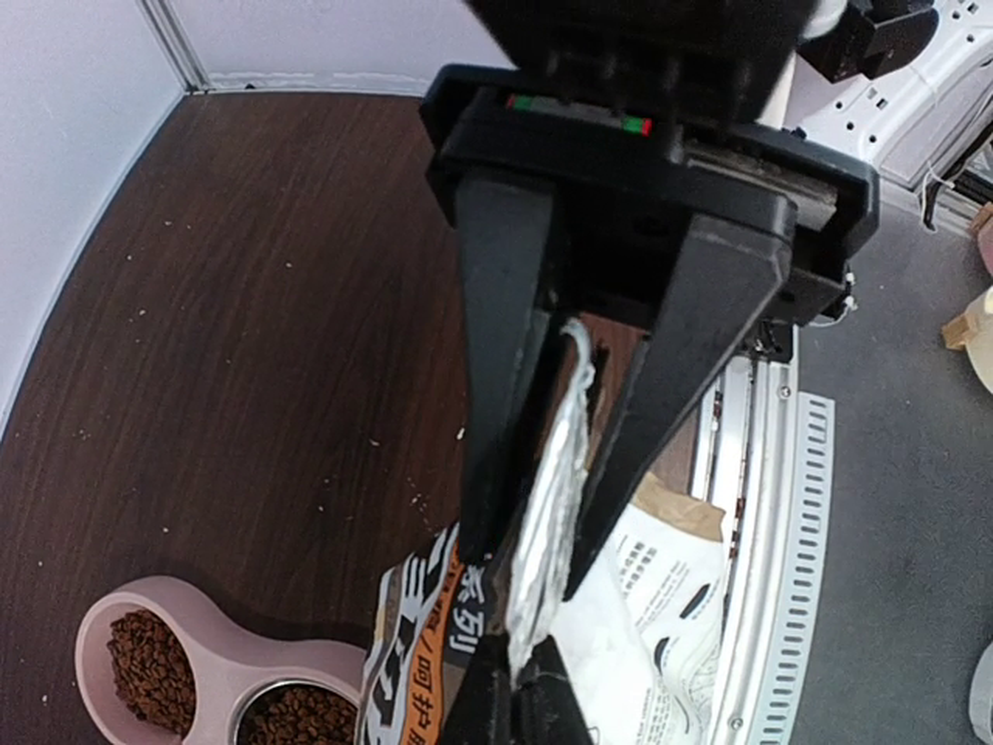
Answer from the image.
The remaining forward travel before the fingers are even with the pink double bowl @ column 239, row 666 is 122 millimetres.
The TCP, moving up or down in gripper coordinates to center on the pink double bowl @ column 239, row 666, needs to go 207 millimetres down.
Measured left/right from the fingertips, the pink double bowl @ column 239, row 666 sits 189 millimetres to the left.
